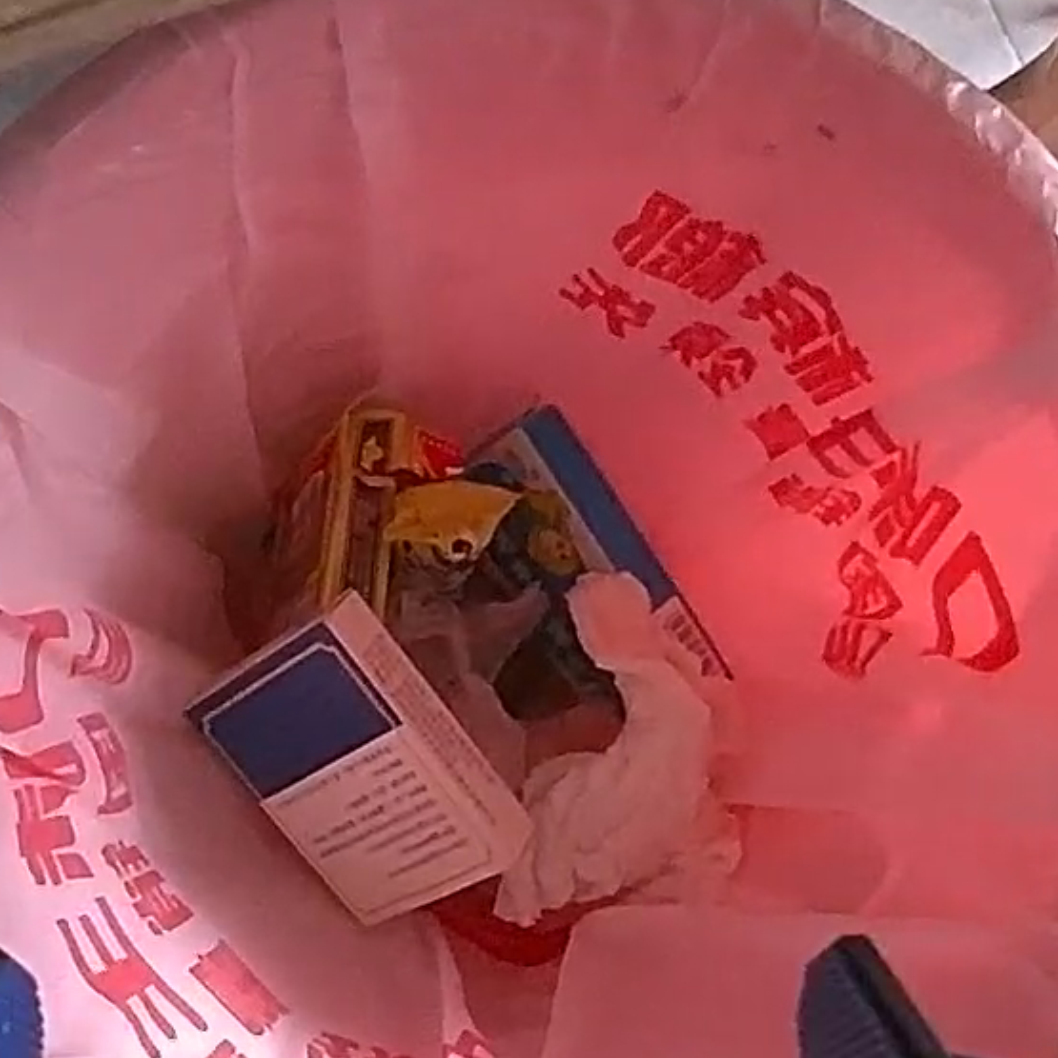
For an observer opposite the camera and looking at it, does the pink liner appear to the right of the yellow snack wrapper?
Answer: Yes.
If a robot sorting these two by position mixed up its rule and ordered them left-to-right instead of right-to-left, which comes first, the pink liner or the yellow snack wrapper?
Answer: The pink liner.
